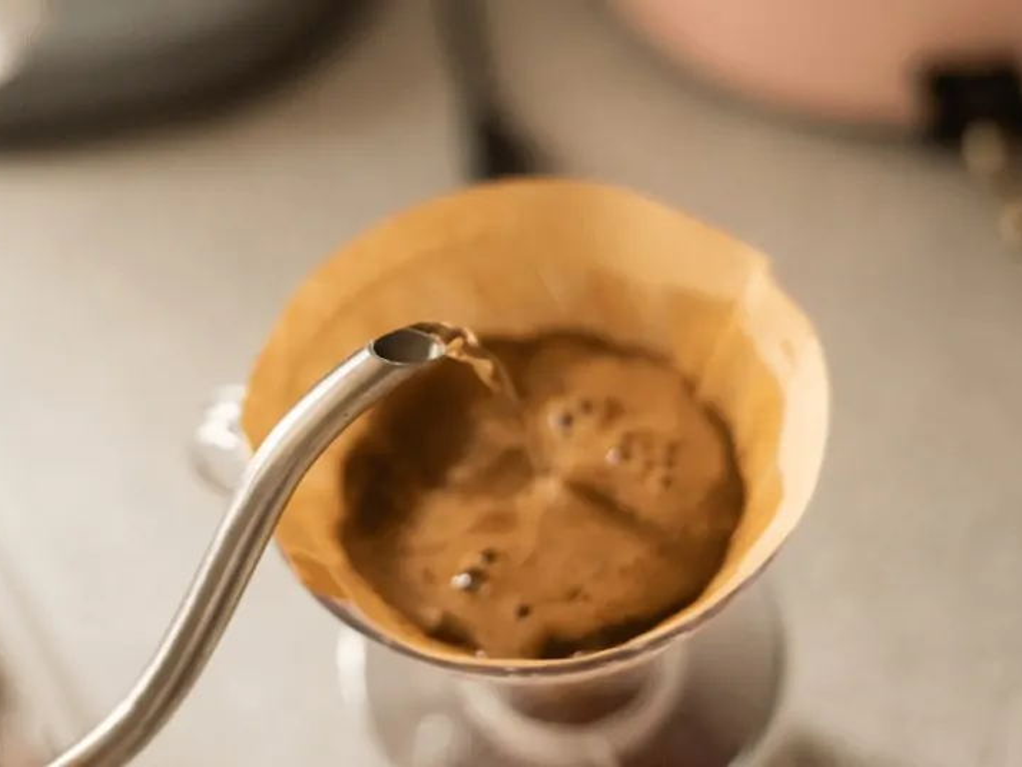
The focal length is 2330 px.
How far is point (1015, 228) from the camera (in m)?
0.558
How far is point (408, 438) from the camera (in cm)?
50.6
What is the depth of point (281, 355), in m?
0.482
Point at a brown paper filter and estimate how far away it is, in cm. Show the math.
Location: (556, 291)
Opposite edges: (261, 357), (819, 348)
Apparent size = √((819 - 261)² + (357 - 348)²) = 558 px
Physical size ≈ 11.8 cm
Depth = focal length · physical size / apparent size = 2330 · 11.8 / 558 = 49.3 cm
